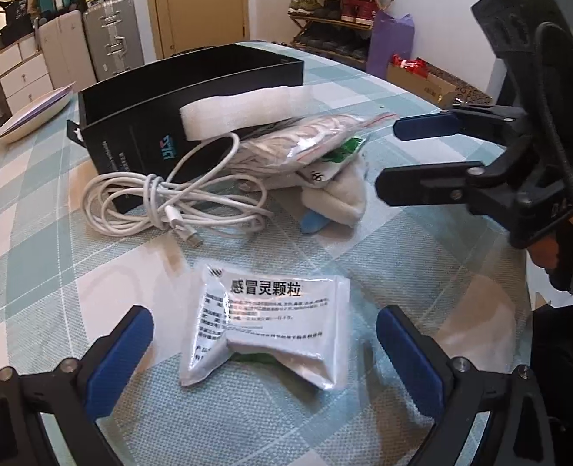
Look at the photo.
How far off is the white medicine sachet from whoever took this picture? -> 11.0 centimeters
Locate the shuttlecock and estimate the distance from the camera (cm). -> Not visible
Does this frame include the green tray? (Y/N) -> N
